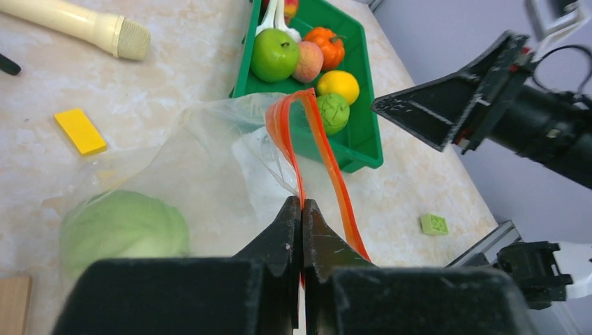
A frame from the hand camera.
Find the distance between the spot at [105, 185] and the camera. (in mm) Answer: I'd say 304 mm.
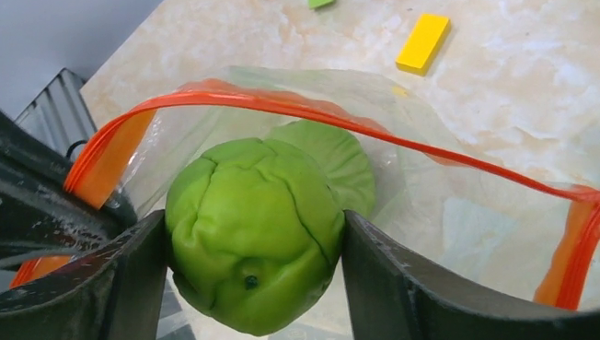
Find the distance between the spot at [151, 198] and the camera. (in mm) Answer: I'd say 410 mm.
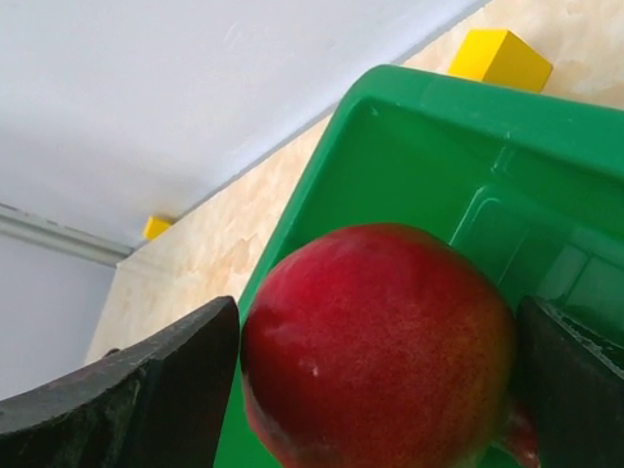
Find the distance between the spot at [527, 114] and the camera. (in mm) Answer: I'd say 109 mm.
